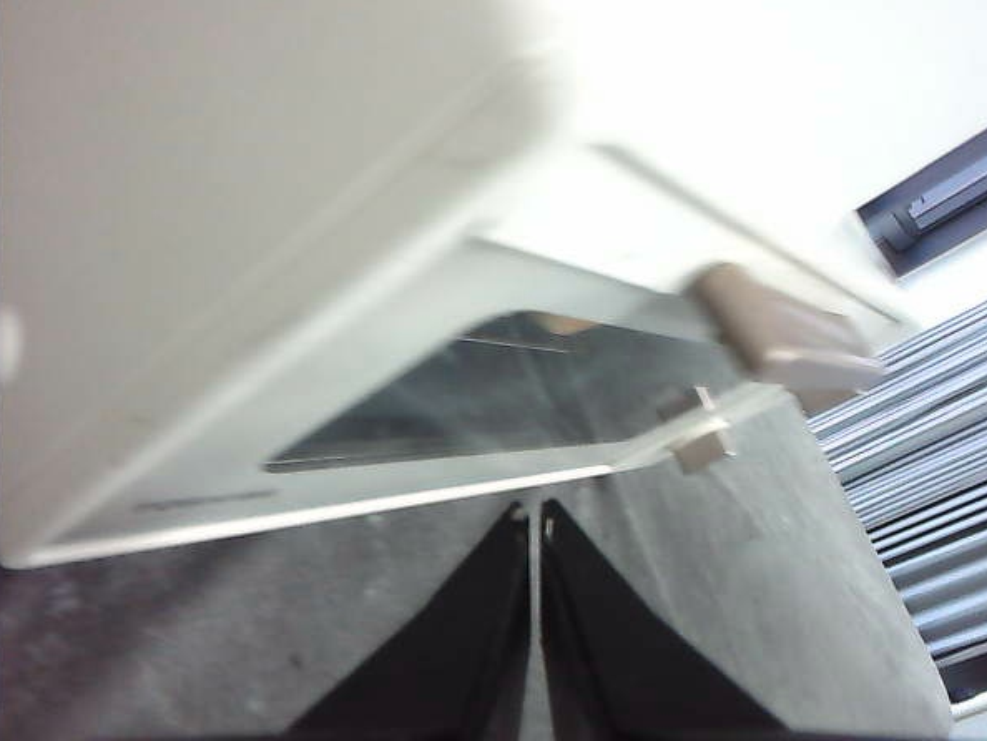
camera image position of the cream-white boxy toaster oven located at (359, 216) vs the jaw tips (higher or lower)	higher
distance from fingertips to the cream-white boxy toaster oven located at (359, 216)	5.6cm
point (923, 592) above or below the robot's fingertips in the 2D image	below
